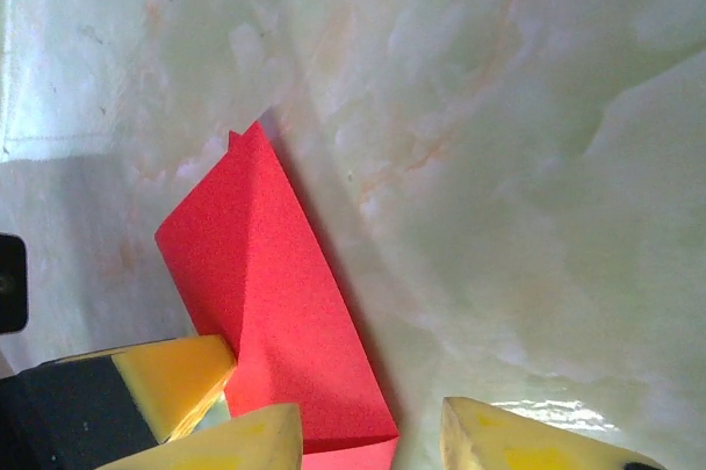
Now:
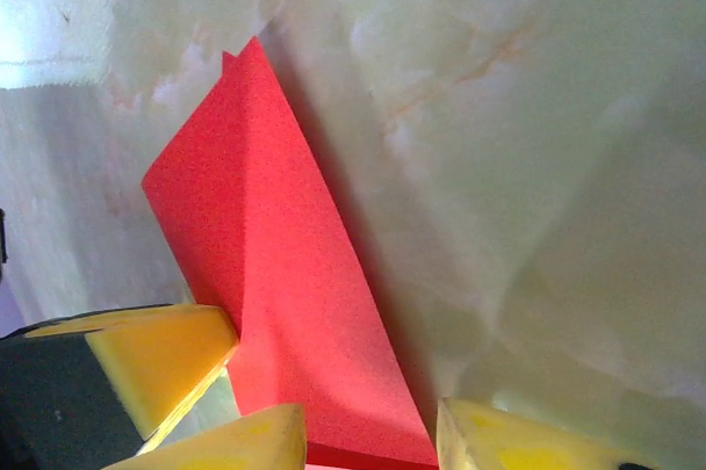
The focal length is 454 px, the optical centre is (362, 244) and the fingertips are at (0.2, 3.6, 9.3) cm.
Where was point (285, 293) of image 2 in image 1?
[279, 321]
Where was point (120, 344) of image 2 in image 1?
[139, 363]
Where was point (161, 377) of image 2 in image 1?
[174, 391]
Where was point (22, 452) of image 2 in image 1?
[51, 463]
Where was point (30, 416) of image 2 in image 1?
[61, 427]
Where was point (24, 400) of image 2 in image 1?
[56, 414]
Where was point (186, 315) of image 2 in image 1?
[193, 340]
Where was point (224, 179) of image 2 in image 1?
[229, 231]
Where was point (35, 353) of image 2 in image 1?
[67, 374]
